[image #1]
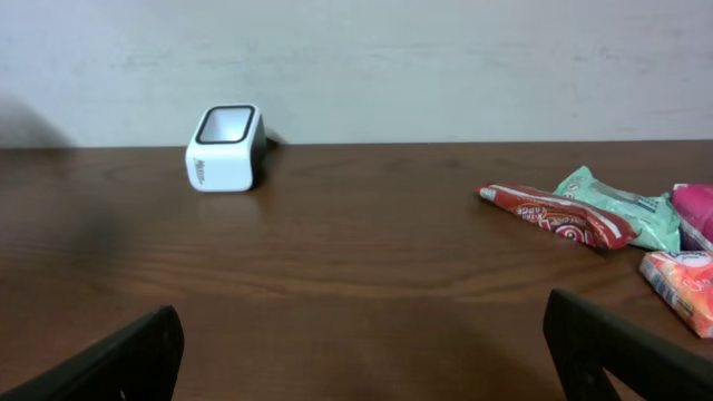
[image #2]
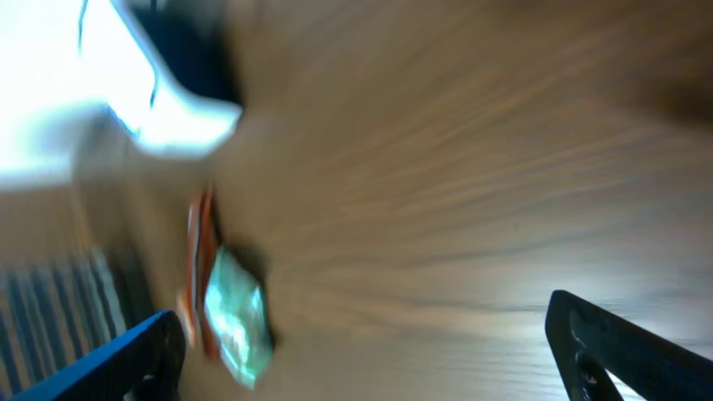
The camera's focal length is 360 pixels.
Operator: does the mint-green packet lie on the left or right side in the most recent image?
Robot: left
